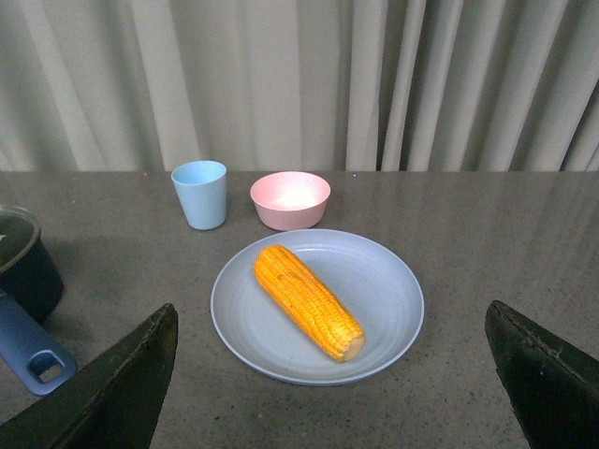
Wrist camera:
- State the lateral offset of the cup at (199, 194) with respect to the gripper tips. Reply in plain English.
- Approximately 145 mm left.
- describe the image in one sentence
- A corn cob sits on a pale plate on a dark table, with a light blue cup and a small pink bowl behind it, a dark pan with a blue handle at the left edge, a pale curtain in the background, and black gripper fingers at both sides.
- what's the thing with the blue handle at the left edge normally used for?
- cooking food
